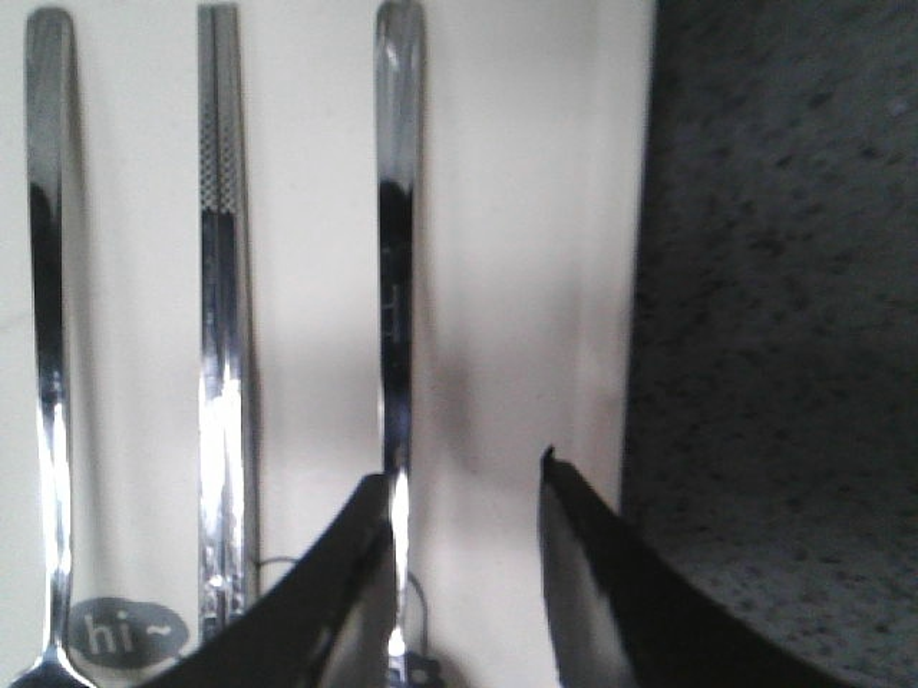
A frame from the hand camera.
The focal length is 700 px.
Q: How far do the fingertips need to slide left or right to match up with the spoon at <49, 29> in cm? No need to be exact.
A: Left by 9 cm.
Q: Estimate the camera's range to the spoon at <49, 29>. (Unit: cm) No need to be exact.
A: About 15 cm.
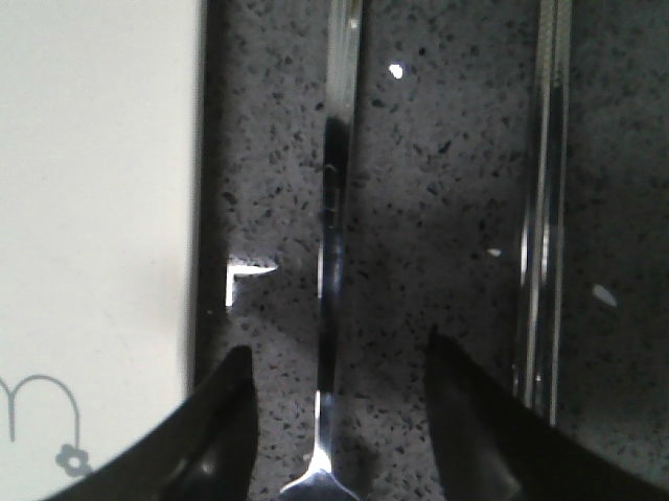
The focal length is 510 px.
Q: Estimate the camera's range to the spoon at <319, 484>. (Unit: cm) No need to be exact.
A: About 16 cm.
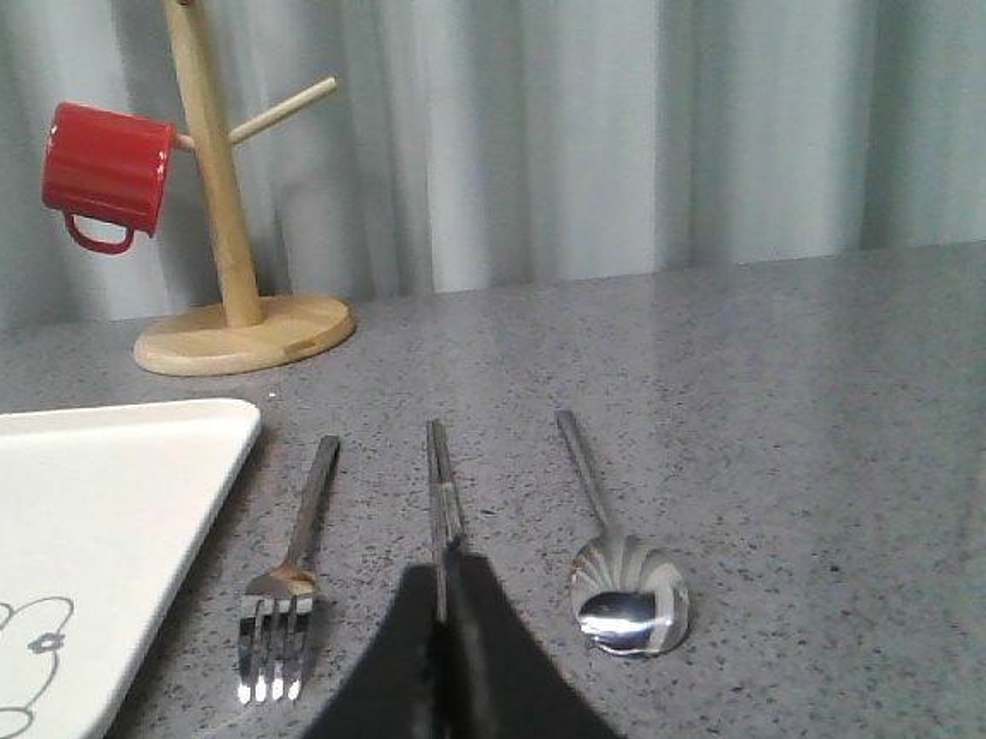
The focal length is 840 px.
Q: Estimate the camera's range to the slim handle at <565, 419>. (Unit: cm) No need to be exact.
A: About 42 cm.
